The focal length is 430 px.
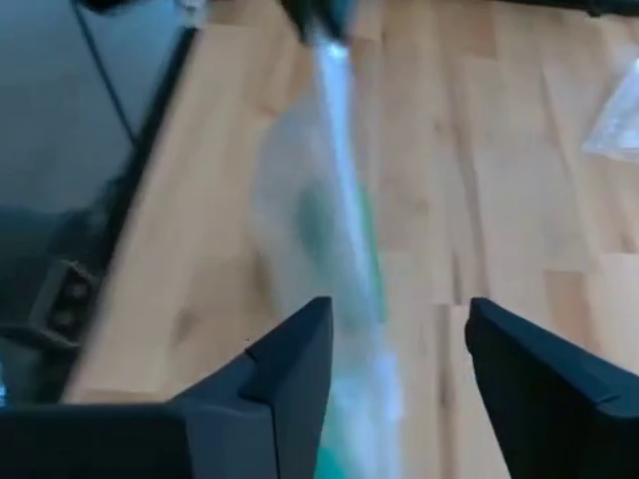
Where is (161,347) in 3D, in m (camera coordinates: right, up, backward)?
(-0.101, -0.070, -0.289)

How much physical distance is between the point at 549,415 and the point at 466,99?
398mm

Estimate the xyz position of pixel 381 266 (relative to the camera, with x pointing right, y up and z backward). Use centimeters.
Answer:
(4.7, -2.0, -31.9)

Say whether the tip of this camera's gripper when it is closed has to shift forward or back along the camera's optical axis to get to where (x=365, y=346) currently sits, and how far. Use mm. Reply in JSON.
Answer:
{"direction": "forward", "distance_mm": 181}

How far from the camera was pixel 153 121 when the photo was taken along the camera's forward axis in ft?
1.277

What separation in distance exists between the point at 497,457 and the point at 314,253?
0.181 m

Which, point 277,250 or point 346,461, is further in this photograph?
point 277,250

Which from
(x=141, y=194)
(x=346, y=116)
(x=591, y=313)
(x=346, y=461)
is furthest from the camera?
(x=346, y=116)

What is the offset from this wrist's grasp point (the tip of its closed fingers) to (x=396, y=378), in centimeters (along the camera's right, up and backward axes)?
(2.9, -7.2, -17.0)

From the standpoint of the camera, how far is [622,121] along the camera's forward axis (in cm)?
39.8

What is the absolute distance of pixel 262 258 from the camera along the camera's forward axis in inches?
12.68

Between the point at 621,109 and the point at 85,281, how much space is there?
494 millimetres

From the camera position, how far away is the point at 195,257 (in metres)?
0.323

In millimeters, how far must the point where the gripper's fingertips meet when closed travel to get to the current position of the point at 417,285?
210

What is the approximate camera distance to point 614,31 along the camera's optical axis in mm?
471

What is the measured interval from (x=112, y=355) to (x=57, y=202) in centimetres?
16.9

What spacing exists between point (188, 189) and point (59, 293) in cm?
12.5

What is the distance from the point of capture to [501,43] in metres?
0.455

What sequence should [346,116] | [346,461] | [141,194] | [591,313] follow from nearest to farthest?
[346,461] → [591,313] → [141,194] → [346,116]

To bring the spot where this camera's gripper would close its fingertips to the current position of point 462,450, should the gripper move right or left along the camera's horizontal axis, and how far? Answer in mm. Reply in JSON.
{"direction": "right", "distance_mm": 66}

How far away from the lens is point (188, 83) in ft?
1.361

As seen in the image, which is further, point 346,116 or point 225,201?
point 346,116

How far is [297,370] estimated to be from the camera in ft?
0.235

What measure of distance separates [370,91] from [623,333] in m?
0.299

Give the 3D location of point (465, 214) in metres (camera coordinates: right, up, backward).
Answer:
(0.119, 0.020, -0.342)

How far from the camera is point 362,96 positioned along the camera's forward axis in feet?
1.346

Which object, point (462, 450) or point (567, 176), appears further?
point (567, 176)
